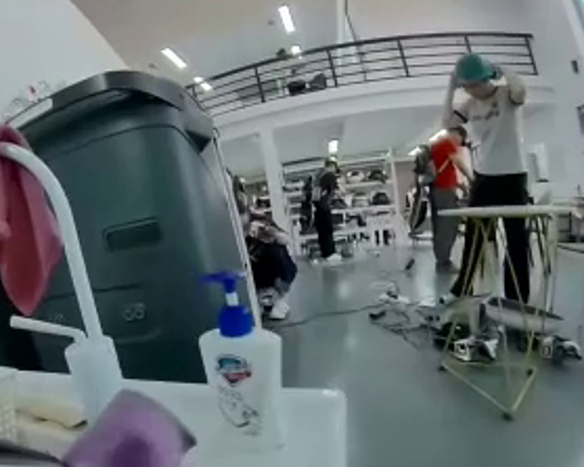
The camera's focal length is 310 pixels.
- Does the spot at pixel <15, 298> lie farther from the camera than the spot at pixel <68, 275>? Yes or no?
- No.
- Find how much deeper the spot at pixel <375, 258> is than the spot at pixel <63, 428> in this image. In inches, please. No need to be exact.
- About 158 inches.
- Need the farther of the spot at pixel <448, 438> and the spot at pixel <271, 45> from the camera.
- The spot at pixel <271, 45>.
- Please tell me the depth of the spot at pixel <231, 65> as seen from the camera. In inches, please. No need to be exact.
- About 215 inches.
- Length of the straight line joining the spot at pixel <271, 45> and the spot at pixel <15, 298> in inches? No need to be exact.
- About 235 inches.
